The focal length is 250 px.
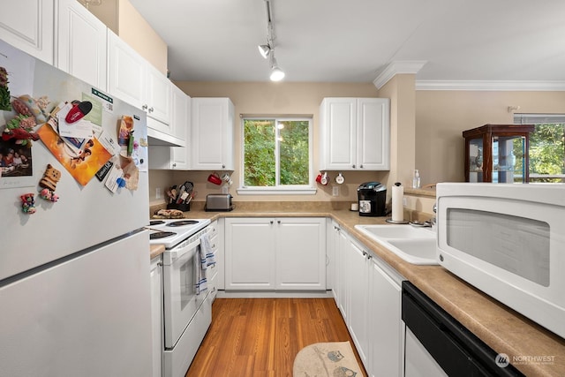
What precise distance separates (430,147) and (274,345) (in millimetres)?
2958

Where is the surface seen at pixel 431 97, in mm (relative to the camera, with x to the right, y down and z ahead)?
(1929, -1179, 3242)

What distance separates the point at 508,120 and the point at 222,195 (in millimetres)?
3798

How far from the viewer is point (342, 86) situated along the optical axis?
10.5 ft

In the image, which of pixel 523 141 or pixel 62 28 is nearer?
pixel 62 28

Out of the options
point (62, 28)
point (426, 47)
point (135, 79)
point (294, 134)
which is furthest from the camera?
point (294, 134)

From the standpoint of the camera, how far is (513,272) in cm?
65

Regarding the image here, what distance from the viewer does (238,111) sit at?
320 centimetres

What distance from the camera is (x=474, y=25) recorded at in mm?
2008

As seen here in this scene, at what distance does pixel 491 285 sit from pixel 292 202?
2559mm

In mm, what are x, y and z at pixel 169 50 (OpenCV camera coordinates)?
(-1088, -1331, 2416)

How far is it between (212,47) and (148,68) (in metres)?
0.73

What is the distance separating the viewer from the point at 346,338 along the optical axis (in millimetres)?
2051

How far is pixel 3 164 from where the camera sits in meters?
0.51

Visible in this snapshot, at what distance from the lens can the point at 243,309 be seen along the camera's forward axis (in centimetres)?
255

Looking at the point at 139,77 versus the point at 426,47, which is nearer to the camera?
the point at 139,77

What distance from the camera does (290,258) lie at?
2756 mm

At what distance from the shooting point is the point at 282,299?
9.07ft

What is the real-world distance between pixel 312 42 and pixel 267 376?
8.74 ft

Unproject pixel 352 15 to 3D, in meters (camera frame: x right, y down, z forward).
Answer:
(0.53, -1.31, 1.89)

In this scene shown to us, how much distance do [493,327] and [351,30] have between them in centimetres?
222

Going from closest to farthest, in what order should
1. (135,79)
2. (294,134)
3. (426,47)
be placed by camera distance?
(135,79), (426,47), (294,134)

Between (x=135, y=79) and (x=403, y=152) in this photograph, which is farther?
(x=403, y=152)
